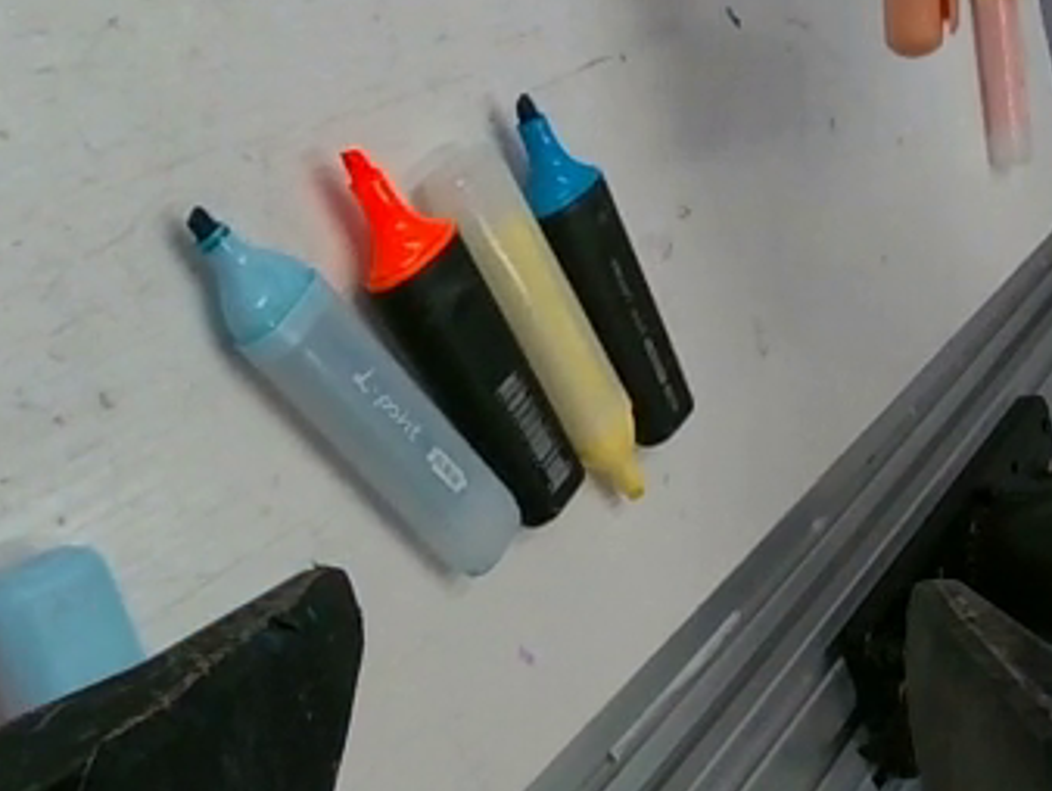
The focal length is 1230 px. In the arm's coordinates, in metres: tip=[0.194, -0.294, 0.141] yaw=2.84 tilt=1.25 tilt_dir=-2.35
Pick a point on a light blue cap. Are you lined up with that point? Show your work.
Light blue cap: at (48, 618)
Spot straight below the gripper: (139, 603)
Error right in the picture ≈ -0.016 m
Error up in the picture ≈ -0.003 m
Picture right, in the arm's axes = (cos(yaw), sin(yaw)) = (cos(2.84), sin(2.84)) = (-0.955, 0.297)
Picture up, in the arm's axes = (-sin(yaw), cos(yaw)) = (-0.297, -0.955)
Move = error right * picture right + error up * picture up = -0.016 * (-0.955, 0.297) + (-0.003) * (-0.297, -0.955) = (0.016, -0.002) m
Target = tip + move = (0.194, -0.294) + (0.016, -0.002) = (0.210, -0.296) m
Distance to move = sqrt(0.016^2 + (-0.002)^2) = 0.016 m
Lined up (within 0.02 m)? 0.016 < 0.02, so yes
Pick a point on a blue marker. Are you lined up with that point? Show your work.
Blue marker: at (291, 322)
Spot straight below the gripper: (139, 603)
Error right in the picture ≈ 0.030 m
Error up in the picture ≈ 0.056 m
Picture right, in the arm's axes = (cos(yaw), sin(yaw)) = (cos(2.84), sin(2.84)) = (-0.955, 0.297)
Picture up, in the arm's axes = (-sin(yaw), cos(yaw)) = (-0.297, -0.955)
Move = error right * picture right + error up * picture up = 0.030 * (-0.955, 0.297) + 0.056 * (-0.297, -0.955) = (-0.045, -0.045) m
Target = tip + move = (0.194, -0.294) + (-0.045, -0.045) = (0.149, -0.339) m
Distance to move = sqrt((-0.045)^2 + (-0.045)^2) = 0.064 m
Lined up (within 0.02 m)? 0.064 >= 0.02, so no
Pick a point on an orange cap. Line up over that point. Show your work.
Orange cap: at (406, 238)
Spot straight below the gripper: (139, 603)
Error right in the picture ≈ 0.058 m
Error up in the picture ≈ 0.080 m
Picture right, in the arm's axes = (cos(yaw), sin(yaw)) = (cos(2.84), sin(2.84)) = (-0.955, 0.297)
Picture up, in the arm's axes = (-sin(yaw), cos(yaw)) = (-0.297, -0.955)
Move = error right * picture right + error up * picture up = 0.058 * (-0.955, 0.297) + 0.080 * (-0.297, -0.955) = (-0.079, -0.059) m
Target = tip + move = (0.194, -0.294) + (-0.079, -0.059) = (0.115, -0.353) m
Distance to move = sqrt((-0.079)^2 + (-0.059)^2) = 0.099 m
Lined up already (within 0.02 m)? 0.099 >= 0.02, so no
